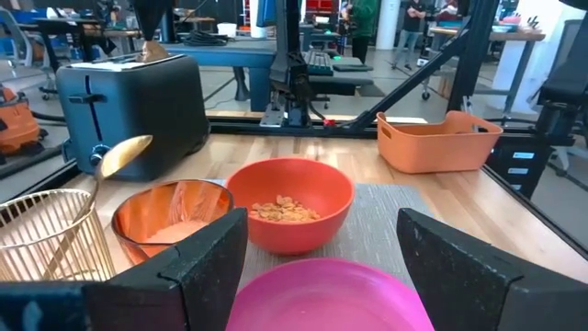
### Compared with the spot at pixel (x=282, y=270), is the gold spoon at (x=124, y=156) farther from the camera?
no

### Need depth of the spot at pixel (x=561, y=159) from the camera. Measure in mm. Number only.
2517

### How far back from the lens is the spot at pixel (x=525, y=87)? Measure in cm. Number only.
315.4

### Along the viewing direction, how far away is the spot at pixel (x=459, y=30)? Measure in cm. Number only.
59.8

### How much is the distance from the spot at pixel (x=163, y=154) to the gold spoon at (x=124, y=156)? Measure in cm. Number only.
28.7

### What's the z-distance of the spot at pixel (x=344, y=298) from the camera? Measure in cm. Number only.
28.5

